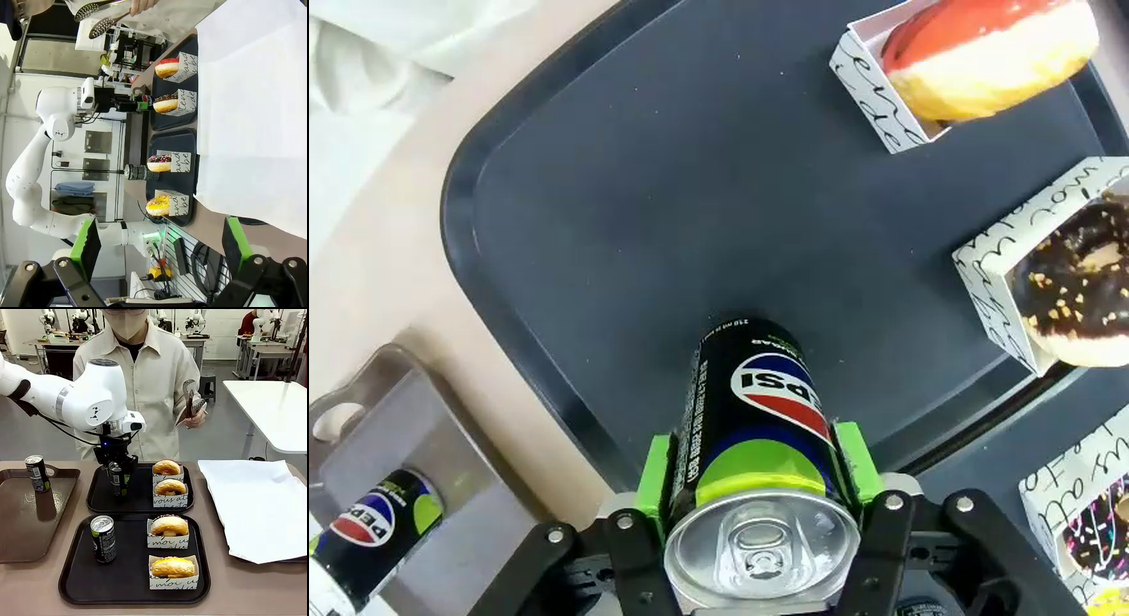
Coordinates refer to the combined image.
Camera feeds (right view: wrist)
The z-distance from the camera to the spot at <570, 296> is 22.5 centimetres.
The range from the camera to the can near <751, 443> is 11.7 centimetres.
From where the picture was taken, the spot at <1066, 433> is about 22.0 centimetres away.
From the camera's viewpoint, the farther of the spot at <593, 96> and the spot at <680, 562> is the spot at <593, 96>.
